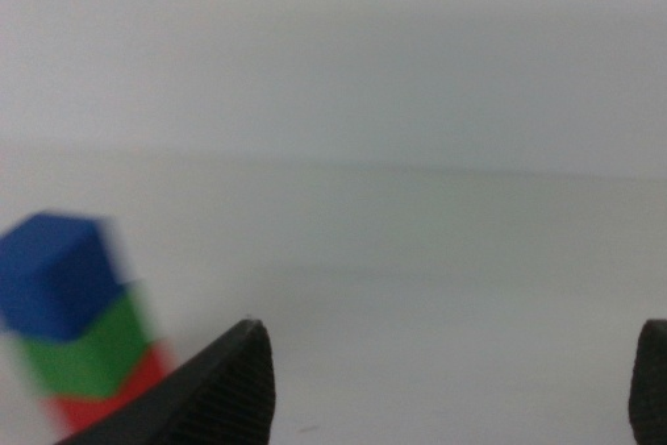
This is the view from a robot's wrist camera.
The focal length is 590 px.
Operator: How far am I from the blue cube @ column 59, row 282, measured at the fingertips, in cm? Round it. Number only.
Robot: 29
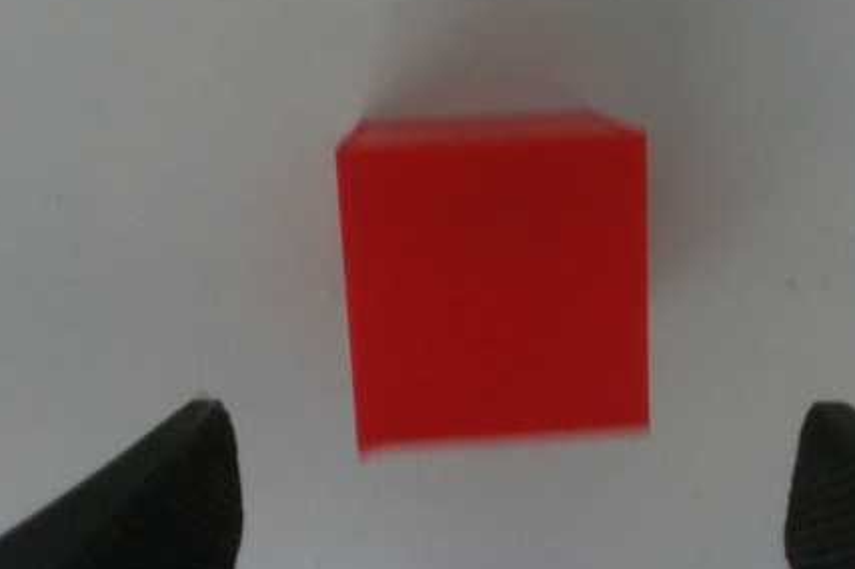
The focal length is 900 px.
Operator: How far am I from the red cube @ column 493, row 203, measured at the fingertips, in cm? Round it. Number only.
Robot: 4
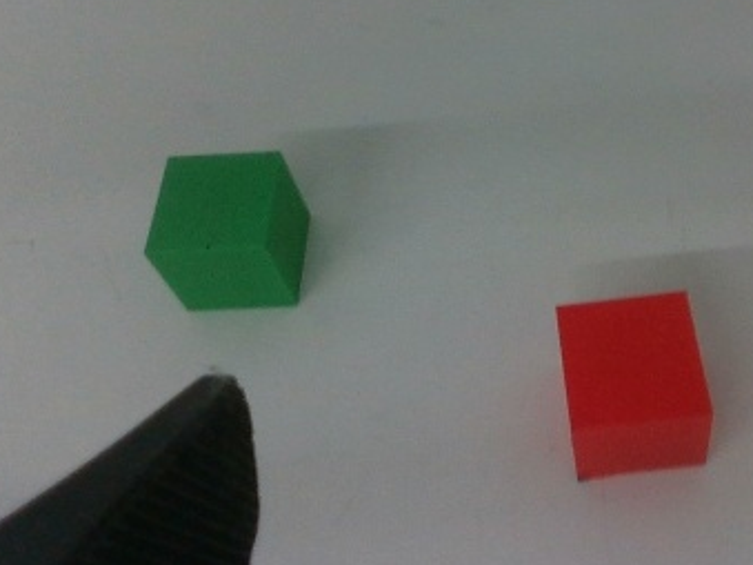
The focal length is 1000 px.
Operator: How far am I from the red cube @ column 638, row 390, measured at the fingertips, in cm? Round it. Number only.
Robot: 24
